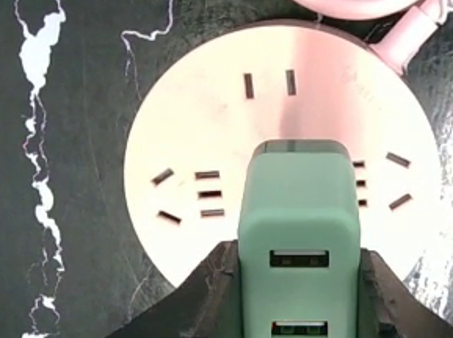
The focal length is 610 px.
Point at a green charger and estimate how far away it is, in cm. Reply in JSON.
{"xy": [298, 196], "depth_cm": 13.4}
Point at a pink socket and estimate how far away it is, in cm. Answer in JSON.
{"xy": [198, 127], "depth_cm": 18.7}
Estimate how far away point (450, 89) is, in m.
0.21
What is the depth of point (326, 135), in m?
0.18
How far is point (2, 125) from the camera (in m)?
0.22
